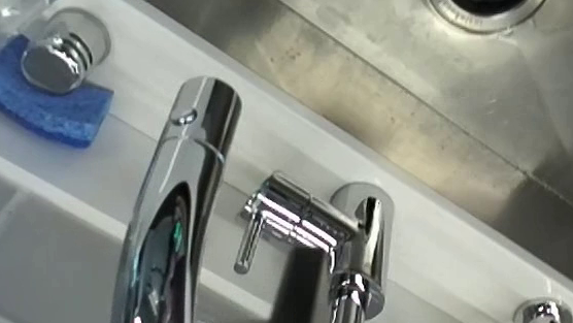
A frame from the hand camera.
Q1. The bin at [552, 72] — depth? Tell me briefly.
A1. I can't see the bin here.

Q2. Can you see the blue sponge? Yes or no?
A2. Yes

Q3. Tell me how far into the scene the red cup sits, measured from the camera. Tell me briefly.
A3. I can't answer that: there isn't a red cup in the photo.

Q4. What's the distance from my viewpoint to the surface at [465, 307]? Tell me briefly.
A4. That's 26.1 inches.

